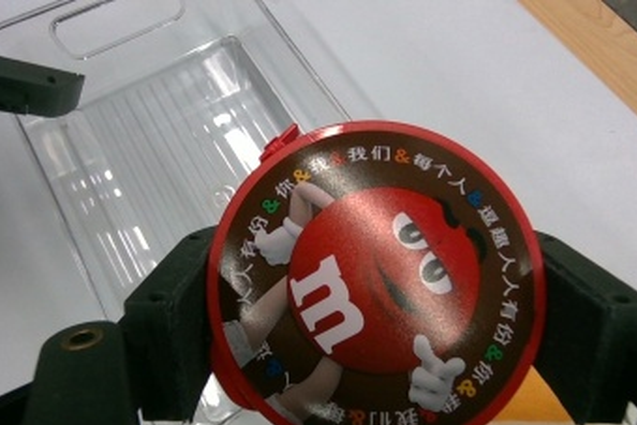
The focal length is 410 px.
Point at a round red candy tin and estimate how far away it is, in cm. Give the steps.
Location: (377, 276)
Edge pixels: (208, 284), (544, 284)
Span in pixels = 544 - 208 = 336 px
Real span ~ 5.7 cm
Distance from the camera = focal length * real span / span in pixels = 410 * 5.7 / 336 = 7.0 cm
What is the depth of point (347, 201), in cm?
6.9
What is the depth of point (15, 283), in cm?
26.0
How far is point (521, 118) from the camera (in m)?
0.32
